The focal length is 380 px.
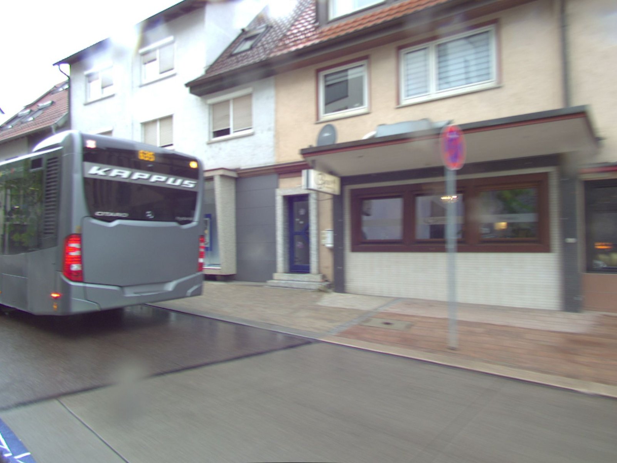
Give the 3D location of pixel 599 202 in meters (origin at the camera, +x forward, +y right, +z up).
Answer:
(7.12, 5.25, 0.51)

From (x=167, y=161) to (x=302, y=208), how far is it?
187 inches

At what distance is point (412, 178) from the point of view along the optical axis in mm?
8402

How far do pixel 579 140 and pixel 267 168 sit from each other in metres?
7.13

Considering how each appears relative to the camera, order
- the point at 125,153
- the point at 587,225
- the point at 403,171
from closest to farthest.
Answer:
the point at 125,153 → the point at 587,225 → the point at 403,171

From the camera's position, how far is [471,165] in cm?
778

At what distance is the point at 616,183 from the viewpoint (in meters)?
7.01

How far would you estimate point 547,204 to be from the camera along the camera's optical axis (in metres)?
7.18

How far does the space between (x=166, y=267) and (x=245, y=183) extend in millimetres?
5253

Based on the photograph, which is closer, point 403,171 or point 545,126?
point 545,126

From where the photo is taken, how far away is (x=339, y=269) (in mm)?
9158

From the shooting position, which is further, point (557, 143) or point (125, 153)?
point (557, 143)

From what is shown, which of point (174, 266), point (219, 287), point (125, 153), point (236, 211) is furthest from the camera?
point (236, 211)

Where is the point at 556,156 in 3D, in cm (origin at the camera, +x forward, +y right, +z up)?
(706, 445, 130)

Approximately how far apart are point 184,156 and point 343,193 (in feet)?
12.6

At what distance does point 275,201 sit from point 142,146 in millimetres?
4717

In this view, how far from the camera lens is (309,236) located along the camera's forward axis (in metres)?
10.5

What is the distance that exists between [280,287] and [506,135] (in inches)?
240

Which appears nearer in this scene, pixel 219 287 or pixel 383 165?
pixel 383 165

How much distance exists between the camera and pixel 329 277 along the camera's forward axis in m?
9.98

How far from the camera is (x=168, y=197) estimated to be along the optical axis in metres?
6.55

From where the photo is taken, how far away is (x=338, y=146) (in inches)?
316

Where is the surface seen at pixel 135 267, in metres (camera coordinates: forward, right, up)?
(6.09, -2.78, -0.56)
